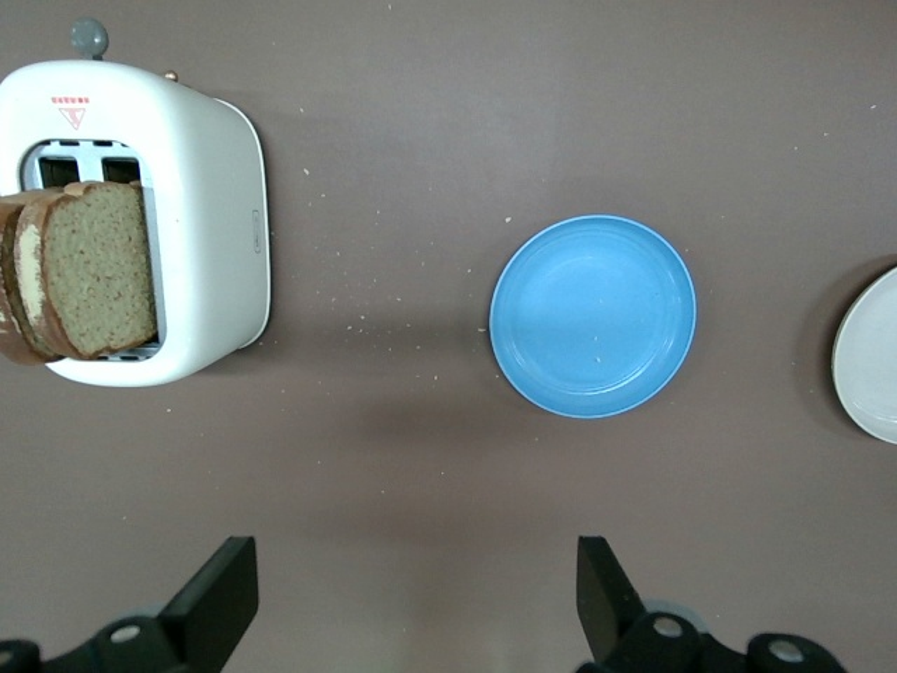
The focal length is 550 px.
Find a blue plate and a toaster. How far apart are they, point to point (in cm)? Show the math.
Blue plate: at (594, 317), depth ≈ 53.7 cm
Toaster: at (182, 253), depth ≈ 37.4 cm
Gap across the image ≈ 33.0 cm
Depth gap = 53.7 - 37.4 = 16.3 cm
Straight-line distance = sqrt(gap across the image^2 + depth gap^2) = sqrt(33.0^2 + 16.3^2) = 36.8 cm
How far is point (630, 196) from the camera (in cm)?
51.7
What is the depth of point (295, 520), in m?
0.599
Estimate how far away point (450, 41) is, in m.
0.486
